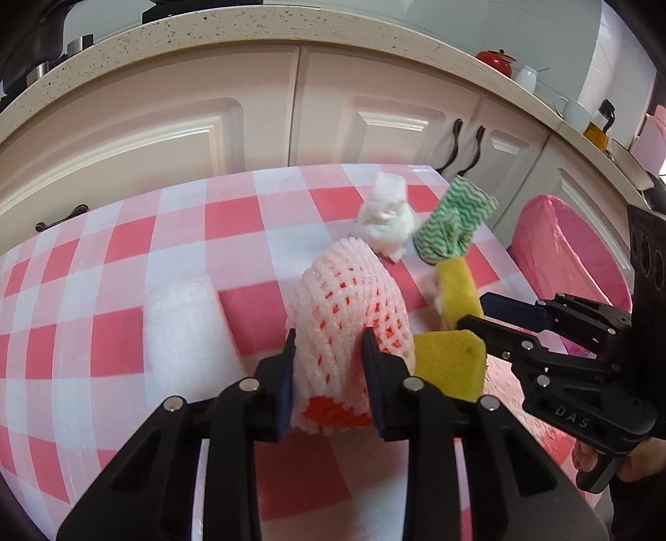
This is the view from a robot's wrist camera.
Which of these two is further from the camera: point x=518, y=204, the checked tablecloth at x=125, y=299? point x=518, y=204
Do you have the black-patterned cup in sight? no
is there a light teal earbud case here no
